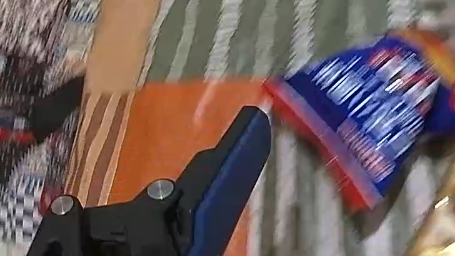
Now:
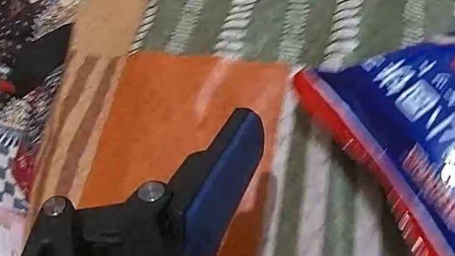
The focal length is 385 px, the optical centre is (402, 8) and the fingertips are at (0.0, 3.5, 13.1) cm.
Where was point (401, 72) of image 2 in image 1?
[331, 71]
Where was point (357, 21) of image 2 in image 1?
[310, 40]
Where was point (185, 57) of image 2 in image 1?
[181, 85]
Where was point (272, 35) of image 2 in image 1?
[247, 59]
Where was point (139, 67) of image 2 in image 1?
[145, 97]
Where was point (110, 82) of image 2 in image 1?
[123, 113]
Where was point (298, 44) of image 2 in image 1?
[267, 63]
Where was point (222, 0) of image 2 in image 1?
[206, 38]
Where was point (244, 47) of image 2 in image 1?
[226, 71]
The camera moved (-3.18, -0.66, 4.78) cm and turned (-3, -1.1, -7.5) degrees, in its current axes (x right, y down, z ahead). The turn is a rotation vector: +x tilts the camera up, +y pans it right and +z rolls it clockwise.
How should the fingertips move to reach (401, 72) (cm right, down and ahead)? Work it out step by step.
In image 1: (331, 71)
Lens distortion: small
Without the rotation = (331, 71) rotated by (3, 1.1, 7.5) degrees = (333, 41)
Shift in x = 333 - 401 = -68 px
Pixels from centre = 333 - 402 = -69 px
Depth = (focal length · move right - pixels from centre · move ahead) / shift = (385 · (-3.18) - (-69) · 4.78) / (-68) = (-1224.3 - (-329.82)) / (-68) = -894.48 / (-68) = 13.2 cm
Right of the camera = (x - centre x) · depth / focal length = (401 - 402) · 13.2 / 385 = 0.0 cm
Down from the camera = (y - centre y) · depth / focal length = (72 - 8) · 13.2 / 385 = 2.2 cm
Offset = (right, down, depth) - fingertips = (0.0, 2.2, 13.2) - (0.0, 3.5, 13.1) = (0.0, -1.3, 0.1) cm
Between the fingers? maybe
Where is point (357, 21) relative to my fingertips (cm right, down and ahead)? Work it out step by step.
In image 1: (310, 40)
Lens distortion: small
Without the rotation = (310, 40) rotated by (3, 1.1, 7.5) degrees = (316, 8)
Shift in x = 316 - 357 = -41 px
Pixels from centre = 316 - 402 = -86 px
Depth = (focal length · move right - pixels from centre · move ahead) / shift = (385 · (-3.18) - (-86) · 4.78) / (-41) = (-1224.3 - (-411.08)) / (-41) = -813.22 / (-41) = 19.8 cm
Right of the camera = (x - centre x) · depth / focal length = (357 - 402) · 19.8 / 385 = -2.3 cm
Down from the camera = (y - centre y) · depth / focal length = (21 - 8) · 19.8 / 385 = 0.7 cm
Offset = (right, down, depth) - fingertips = (-2.3, 0.7, 19.8) - (0.0, 3.5, 13.1) = (-2.3, -2.8, 6.7) cm
Between the fingers? no
